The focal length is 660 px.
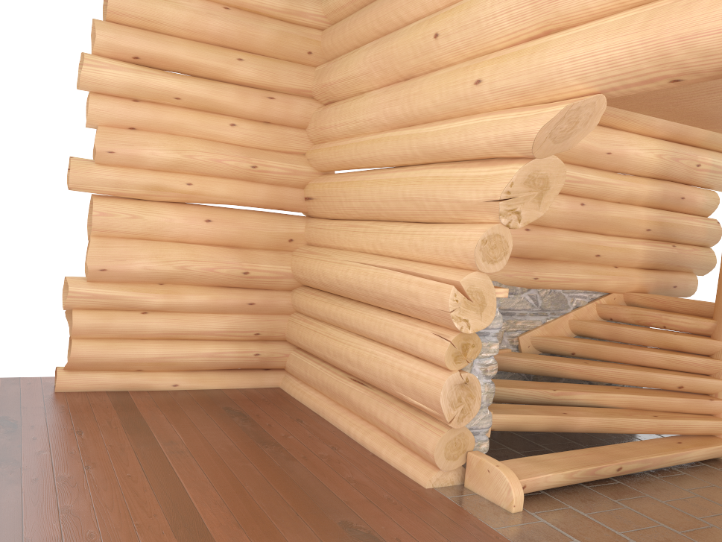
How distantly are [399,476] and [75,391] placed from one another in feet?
11.5

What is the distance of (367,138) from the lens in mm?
6208

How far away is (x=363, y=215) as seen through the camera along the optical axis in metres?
6.33

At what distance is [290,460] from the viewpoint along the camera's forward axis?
5.19 metres

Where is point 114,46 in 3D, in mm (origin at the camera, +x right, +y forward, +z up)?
(-2360, 6349, 2146)

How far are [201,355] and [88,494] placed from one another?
2.89 meters

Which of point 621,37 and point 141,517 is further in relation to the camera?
point 141,517

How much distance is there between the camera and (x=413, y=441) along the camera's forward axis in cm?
509

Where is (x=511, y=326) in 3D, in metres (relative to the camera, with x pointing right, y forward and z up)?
(1.54, 6.74, -0.57)

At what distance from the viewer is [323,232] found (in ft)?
23.2

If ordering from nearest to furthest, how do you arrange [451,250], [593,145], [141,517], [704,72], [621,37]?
1. [704,72]
2. [621,37]
3. [141,517]
4. [451,250]
5. [593,145]

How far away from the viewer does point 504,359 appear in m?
6.44

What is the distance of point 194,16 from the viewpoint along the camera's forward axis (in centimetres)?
664

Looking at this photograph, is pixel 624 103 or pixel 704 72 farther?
pixel 624 103

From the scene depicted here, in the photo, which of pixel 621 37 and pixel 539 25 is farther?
pixel 539 25

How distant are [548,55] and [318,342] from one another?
3736 mm

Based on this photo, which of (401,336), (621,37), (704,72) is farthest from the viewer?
(401,336)

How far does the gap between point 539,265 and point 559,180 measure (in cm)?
232

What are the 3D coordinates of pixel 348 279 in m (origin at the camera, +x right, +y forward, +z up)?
(-0.12, 6.05, -0.08)

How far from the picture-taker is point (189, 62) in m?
6.68

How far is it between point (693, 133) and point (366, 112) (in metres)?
3.99

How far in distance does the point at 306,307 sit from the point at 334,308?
69 centimetres

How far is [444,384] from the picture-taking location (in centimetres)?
474
